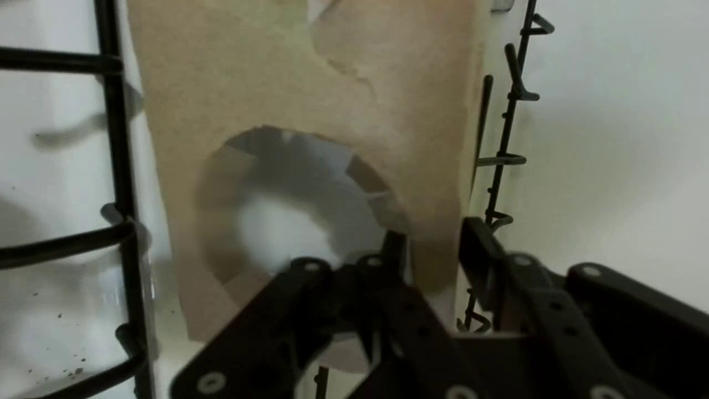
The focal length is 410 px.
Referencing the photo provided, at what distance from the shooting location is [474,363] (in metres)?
0.076

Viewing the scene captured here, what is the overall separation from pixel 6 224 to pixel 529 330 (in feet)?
0.572

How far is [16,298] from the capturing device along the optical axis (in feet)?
0.492

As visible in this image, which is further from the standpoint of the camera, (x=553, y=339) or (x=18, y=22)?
(x=18, y=22)

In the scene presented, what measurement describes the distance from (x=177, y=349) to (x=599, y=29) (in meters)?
0.432

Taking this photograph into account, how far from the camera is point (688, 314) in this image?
10.1cm

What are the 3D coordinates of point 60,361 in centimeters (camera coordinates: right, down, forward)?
(-12.1, 6.5, 16.6)

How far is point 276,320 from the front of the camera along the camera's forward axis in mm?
97

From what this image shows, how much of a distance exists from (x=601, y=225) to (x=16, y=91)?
1.527 ft

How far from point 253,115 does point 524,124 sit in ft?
1.238

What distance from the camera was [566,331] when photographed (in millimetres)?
87

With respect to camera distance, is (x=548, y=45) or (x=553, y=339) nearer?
(x=553, y=339)

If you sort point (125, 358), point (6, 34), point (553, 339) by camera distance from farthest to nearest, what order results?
point (125, 358) > point (6, 34) > point (553, 339)

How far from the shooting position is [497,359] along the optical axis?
0.088m

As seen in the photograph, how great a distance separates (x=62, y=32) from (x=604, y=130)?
0.428 metres

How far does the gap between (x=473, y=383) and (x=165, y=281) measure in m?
0.160

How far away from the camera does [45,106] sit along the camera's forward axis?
0.145 meters

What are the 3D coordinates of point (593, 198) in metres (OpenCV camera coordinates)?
(0.242, -0.004, 0.416)

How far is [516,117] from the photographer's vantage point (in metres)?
0.438

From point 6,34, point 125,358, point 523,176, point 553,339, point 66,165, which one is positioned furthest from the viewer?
point 523,176

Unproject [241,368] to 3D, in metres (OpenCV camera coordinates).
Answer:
(-0.024, 0.034, 0.083)

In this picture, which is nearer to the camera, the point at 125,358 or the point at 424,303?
the point at 424,303

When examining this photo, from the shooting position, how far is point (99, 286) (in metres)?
0.169
